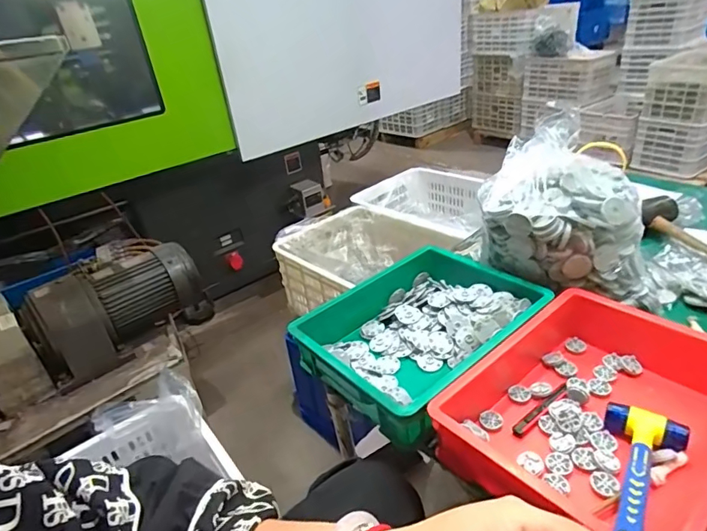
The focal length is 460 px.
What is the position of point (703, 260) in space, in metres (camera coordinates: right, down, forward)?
(0.651, -0.008, 0.854)

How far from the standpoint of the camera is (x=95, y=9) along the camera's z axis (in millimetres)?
1859

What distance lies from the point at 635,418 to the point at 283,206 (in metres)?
1.970

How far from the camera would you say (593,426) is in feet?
1.919

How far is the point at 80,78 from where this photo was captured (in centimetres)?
179.2

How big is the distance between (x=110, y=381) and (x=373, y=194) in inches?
39.81

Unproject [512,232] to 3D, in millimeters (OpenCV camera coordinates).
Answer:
(259, -53, 746)

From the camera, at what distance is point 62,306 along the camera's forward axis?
1265 millimetres

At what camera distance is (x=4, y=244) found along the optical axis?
6.185 ft

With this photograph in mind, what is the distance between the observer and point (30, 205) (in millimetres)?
1565

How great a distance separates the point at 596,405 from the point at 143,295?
1.199m

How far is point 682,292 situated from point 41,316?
148.8cm

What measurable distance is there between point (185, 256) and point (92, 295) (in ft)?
0.933

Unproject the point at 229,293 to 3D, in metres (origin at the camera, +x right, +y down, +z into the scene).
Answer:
(-0.659, 0.148, 2.439)

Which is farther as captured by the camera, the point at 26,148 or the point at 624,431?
the point at 26,148

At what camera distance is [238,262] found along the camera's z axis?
232.9 cm

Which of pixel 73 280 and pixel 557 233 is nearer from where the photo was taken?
pixel 557 233

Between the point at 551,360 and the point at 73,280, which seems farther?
the point at 73,280

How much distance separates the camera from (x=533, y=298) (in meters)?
0.725

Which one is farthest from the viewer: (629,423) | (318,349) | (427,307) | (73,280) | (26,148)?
(26,148)

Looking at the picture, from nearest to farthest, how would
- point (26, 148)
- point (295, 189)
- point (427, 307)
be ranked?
point (427, 307) → point (26, 148) → point (295, 189)

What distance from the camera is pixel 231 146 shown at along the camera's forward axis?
1868 mm

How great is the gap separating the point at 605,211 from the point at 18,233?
6.914 ft
